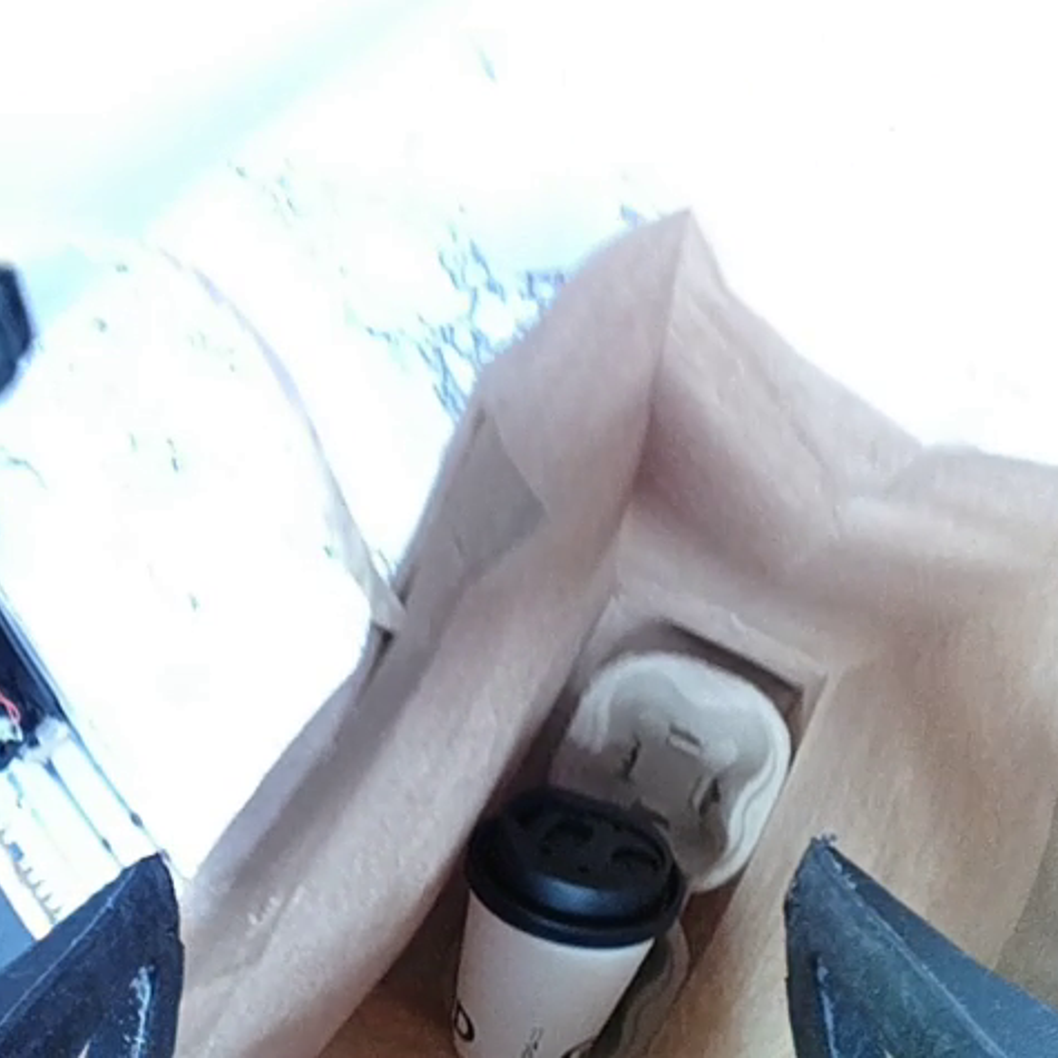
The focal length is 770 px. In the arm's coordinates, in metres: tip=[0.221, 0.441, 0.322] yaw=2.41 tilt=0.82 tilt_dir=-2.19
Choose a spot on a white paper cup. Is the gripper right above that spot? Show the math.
White paper cup: pixel (575, 880)
Going straight down, the gripper lands at: (544, 835)
Gap right in the picture: about 0.011 m
Gap up in the picture: about -0.015 m
Picture right, in the arm's axes = (cos(yaw), sin(yaw)) = (cos(2.41), sin(2.41)) = (-0.744, 0.668)
Picture up, in the arm's axes = (-sin(yaw), cos(yaw)) = (-0.668, -0.744)
Move = gap right * picture right + gap up * picture up = 0.011 * (-0.744, 0.668) + (-0.015) * (-0.668, -0.744) = (0.002, 0.019) m
Goal = tip + move = (0.221, 0.441) + (0.002, 0.019) = (0.223, 0.460) m
Distance to move = sqrt(0.002^2 + 0.019^2) = 0.019 m
Lined up (within 0.02 m)? 0.019 < 0.02, so yes
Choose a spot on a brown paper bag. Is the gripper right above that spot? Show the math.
Brown paper bag: pixel (967, 622)
Going straight down, the gripper lands at: (544, 835)
Gap right in the picture: about 0.127 m
Gap up in the picture: about 0.052 m
Picture right, in the arm's axes = (cos(yaw), sin(yaw)) = (cos(2.41), sin(2.41)) = (-0.744, 0.668)
Picture up, in the arm's axes = (-sin(yaw), cos(yaw)) = (-0.668, -0.744)
Move = gap right * picture right + gap up * picture up = 0.127 * (-0.744, 0.668) + 0.052 * (-0.668, -0.744) = (-0.129, 0.046) m
Goal = tip + move = (0.221, 0.441) + (-0.129, 0.046) = (0.092, 0.487) m
Distance to move = sqrt((-0.129)^2 + 0.046^2) = 0.137 m
Lined up (within 0.02 m)? 0.137 >= 0.02, so no
